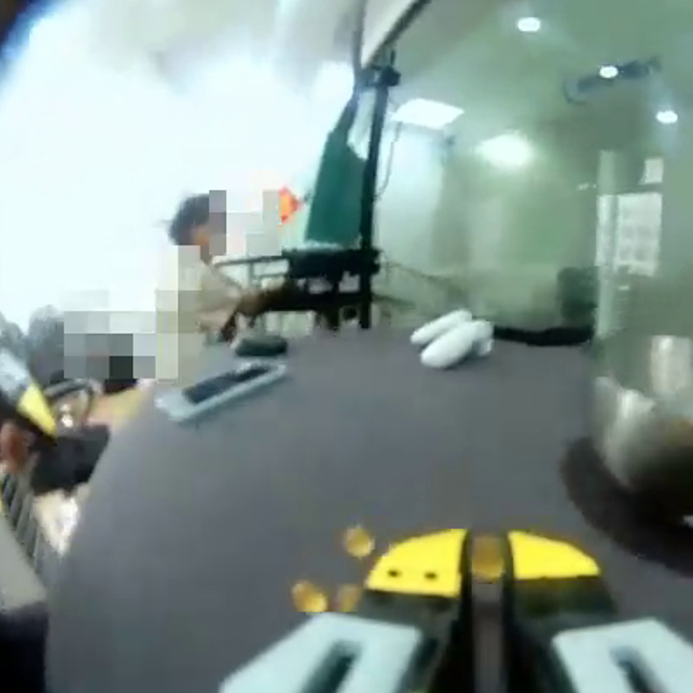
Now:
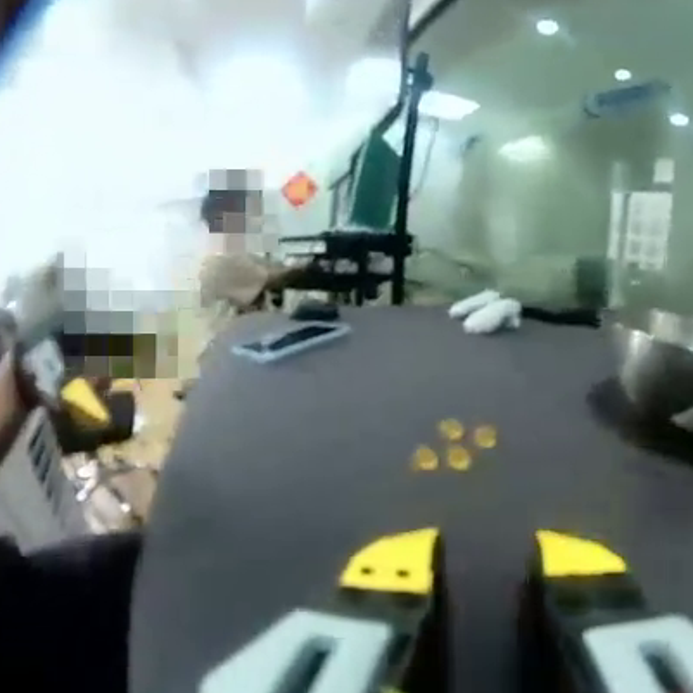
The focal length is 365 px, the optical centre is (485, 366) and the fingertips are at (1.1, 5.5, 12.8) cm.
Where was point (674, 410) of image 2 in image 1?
[687, 509]
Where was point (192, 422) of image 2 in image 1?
[108, 486]
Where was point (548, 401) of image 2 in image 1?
[517, 452]
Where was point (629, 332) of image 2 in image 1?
[618, 393]
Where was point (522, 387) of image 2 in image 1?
[488, 434]
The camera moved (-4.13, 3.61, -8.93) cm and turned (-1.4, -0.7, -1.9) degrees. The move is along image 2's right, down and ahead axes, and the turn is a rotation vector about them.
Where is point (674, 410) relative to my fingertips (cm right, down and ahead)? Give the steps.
In image 1: (687, 509)
Lens distortion: too large to triangulate
Estimated depth: about 24.0 cm
Right of the camera: about 13.8 cm
Down from the camera: about 3.2 cm
Offset = (right, down, depth) - fingertips = (13.8, 3.2, 24.0) - (1.1, 5.5, 12.8) = (12.7, -2.3, 11.2) cm
Between the fingers? no
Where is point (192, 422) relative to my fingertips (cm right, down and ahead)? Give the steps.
In image 1: (108, 486)
Lens distortion: too large to triangulate
Estimated depth: about 22.1 cm
Right of the camera: about -23.6 cm
Down from the camera: about 4.5 cm
Offset = (right, down, depth) - fingertips = (-23.6, 4.5, 22.1) - (1.1, 5.5, 12.8) = (-24.7, -1.0, 9.3) cm
Between the fingers? no
